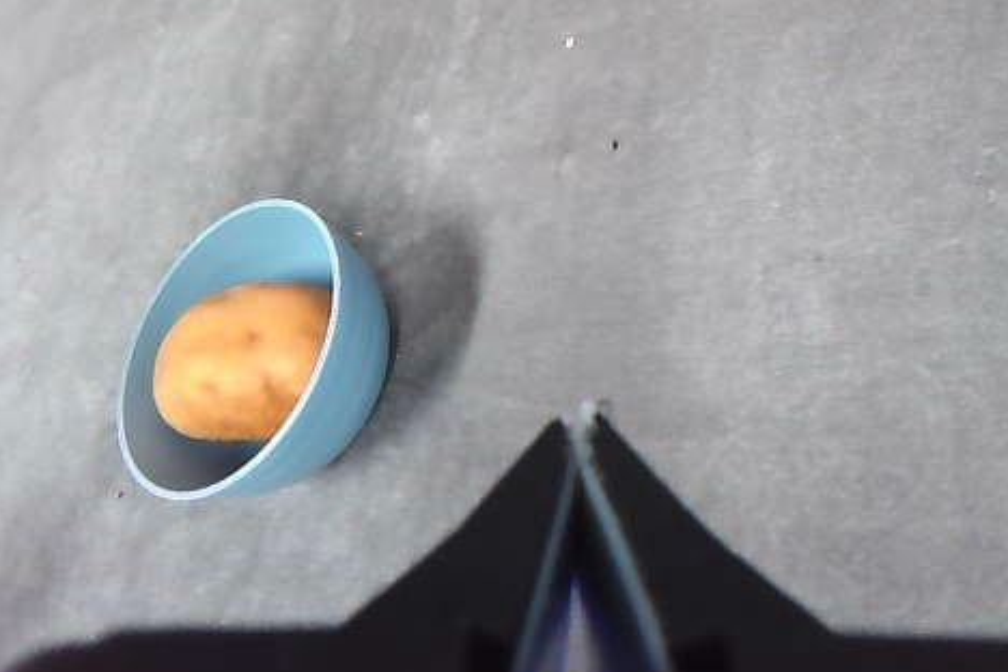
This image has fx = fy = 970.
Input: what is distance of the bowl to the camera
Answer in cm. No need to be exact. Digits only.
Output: 35
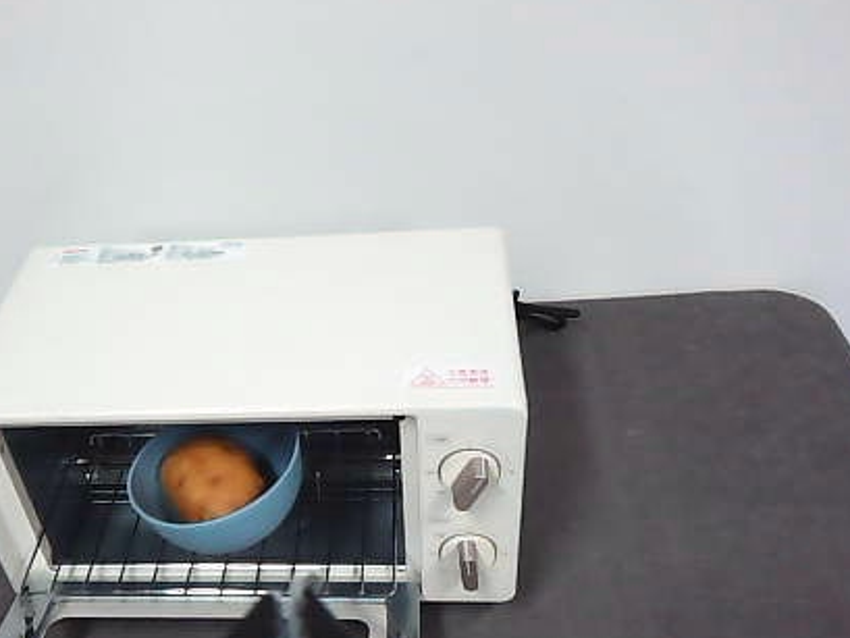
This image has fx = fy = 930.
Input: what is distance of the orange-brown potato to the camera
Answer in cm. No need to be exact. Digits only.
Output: 60
